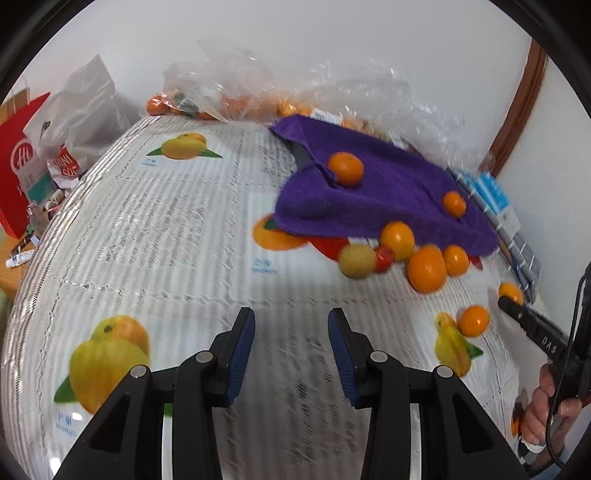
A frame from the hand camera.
the spot at pixel (439, 114) observed depth (inches) = 14.3
distance camera to the spot at pixel (297, 412) (inches) = 3.8
depth to the spot at pixel (129, 328) (inches) = 3.9
farther target (the spot at pixel (122, 324), the spot at pixel (339, 210)) = spot at pixel (339, 210)
